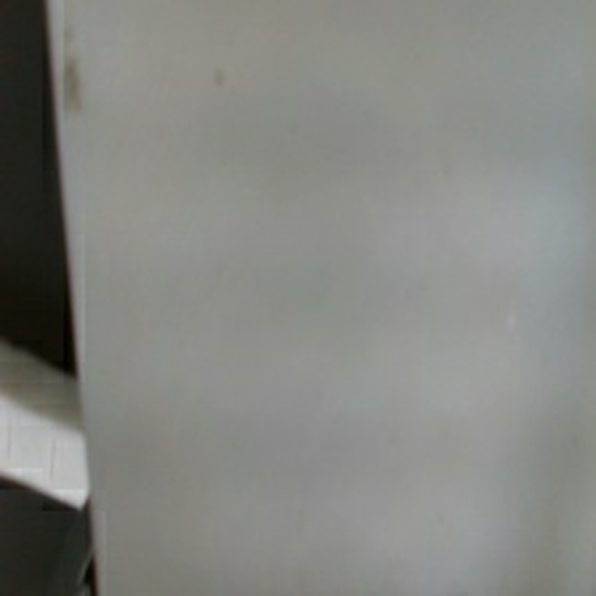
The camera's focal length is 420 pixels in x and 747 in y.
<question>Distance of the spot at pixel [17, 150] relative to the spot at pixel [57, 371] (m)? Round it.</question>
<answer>0.06</answer>
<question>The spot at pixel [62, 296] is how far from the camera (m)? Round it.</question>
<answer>0.22</answer>
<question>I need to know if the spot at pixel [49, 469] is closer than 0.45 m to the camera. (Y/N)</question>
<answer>Y</answer>
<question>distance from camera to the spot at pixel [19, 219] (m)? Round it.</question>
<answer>0.21</answer>
